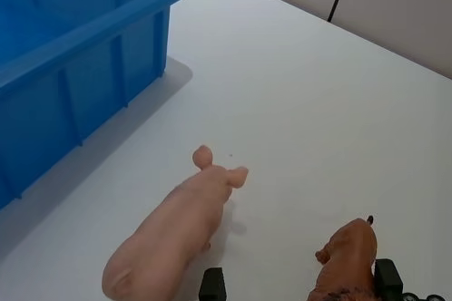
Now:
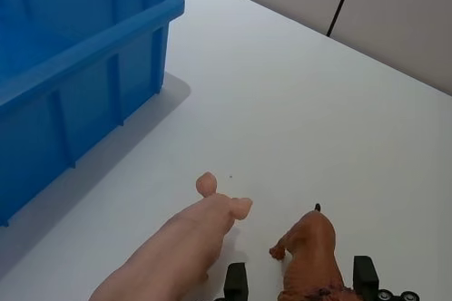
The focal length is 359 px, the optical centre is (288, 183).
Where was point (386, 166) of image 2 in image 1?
[384, 147]
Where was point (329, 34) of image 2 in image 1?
[330, 20]
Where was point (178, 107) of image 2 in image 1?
[180, 90]
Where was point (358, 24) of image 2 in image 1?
[358, 9]
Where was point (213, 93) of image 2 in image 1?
[215, 77]
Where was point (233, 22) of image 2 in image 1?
[234, 8]
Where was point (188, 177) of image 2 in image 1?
[190, 156]
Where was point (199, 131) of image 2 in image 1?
[201, 113]
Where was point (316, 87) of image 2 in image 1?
[316, 71]
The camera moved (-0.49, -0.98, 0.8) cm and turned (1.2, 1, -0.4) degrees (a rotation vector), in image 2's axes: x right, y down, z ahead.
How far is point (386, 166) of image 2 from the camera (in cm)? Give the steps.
Match in image 1: (384, 147)
Lens distortion: small
Without the rotation = (384, 147) rotated by (-1.2, -1, 0.4) degrees = (377, 155)
Disparity in y = 155 - 166 = -11 px
Pixels from centre = 155 - 183 = -28 px
Depth = (focal length * move down - pixels from centre * move ahead) / disparity = (359 * (-0.98) - (-28) * 0.8) / (-11) = (-351.82 - (-22.4)) / (-11) = -329.42 / (-11) = 29.9 cm
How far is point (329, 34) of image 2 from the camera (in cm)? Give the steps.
Match in image 1: (330, 20)
Lens distortion: small
Without the rotation = (330, 20) rotated by (-1.2, -1, 0.4) degrees = (324, 30)
Disparity in x = 324 - 329 = -5 px, too small to triangulate
Depth by eye ~ 46.4 cm
